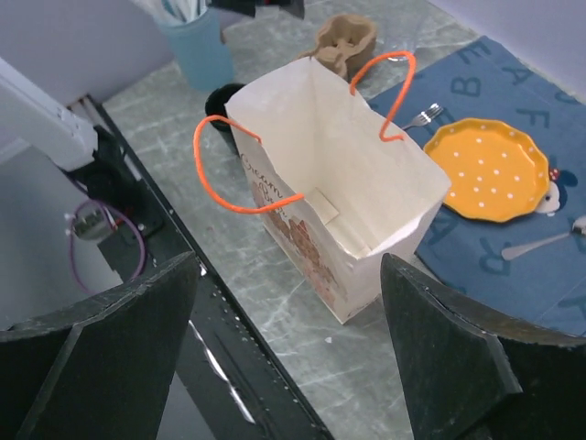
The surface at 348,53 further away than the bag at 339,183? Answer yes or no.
Yes.
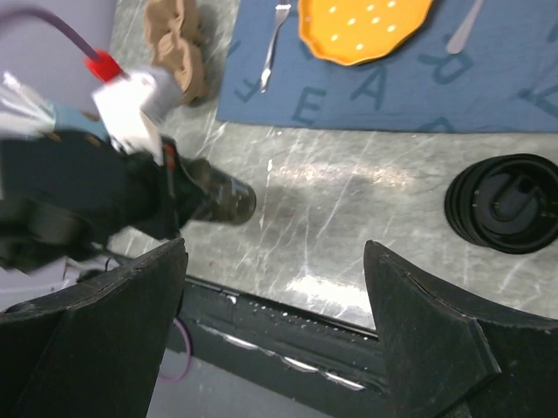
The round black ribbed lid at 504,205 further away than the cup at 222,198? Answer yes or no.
No.
